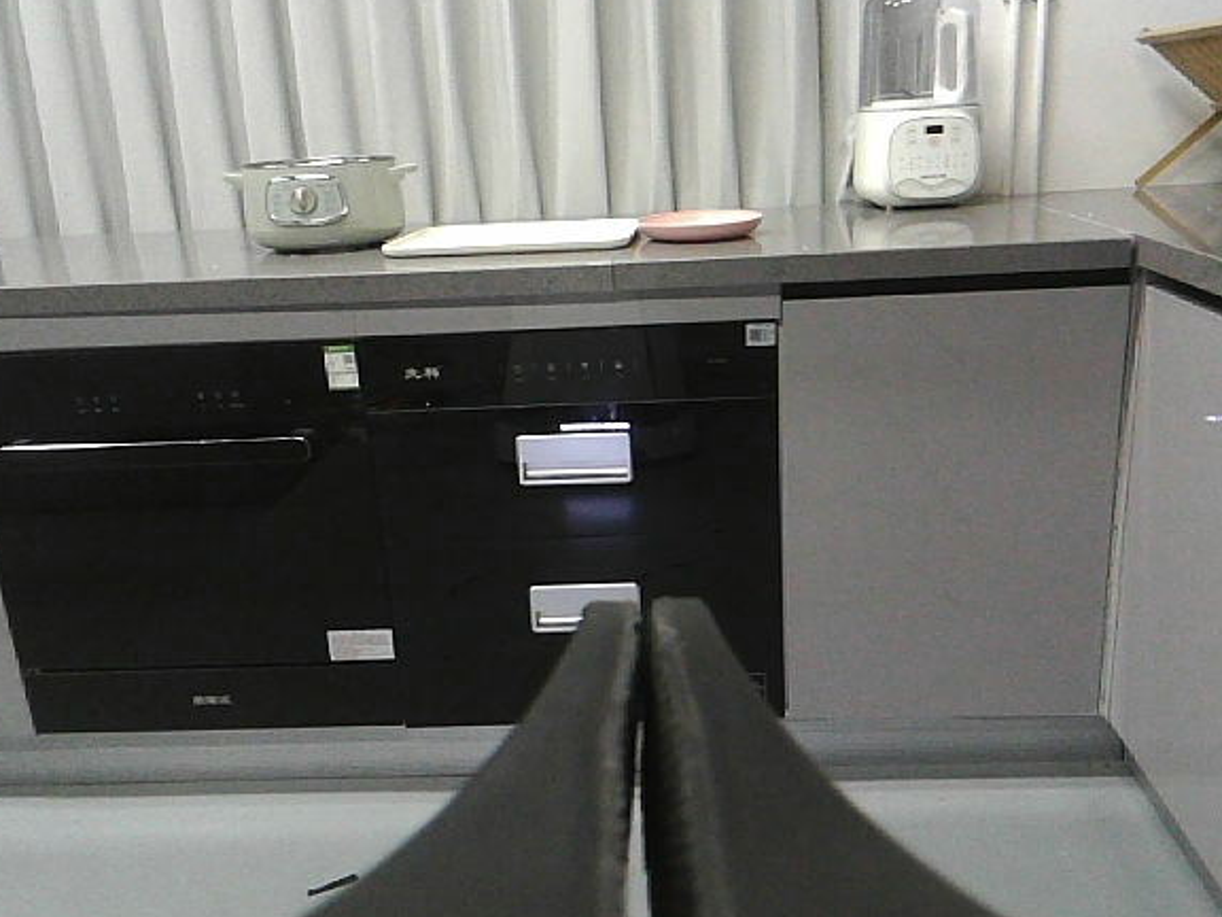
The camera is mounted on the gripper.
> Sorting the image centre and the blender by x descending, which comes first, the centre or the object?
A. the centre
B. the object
B. the object
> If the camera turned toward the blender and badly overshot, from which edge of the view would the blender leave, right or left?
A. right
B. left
B. left
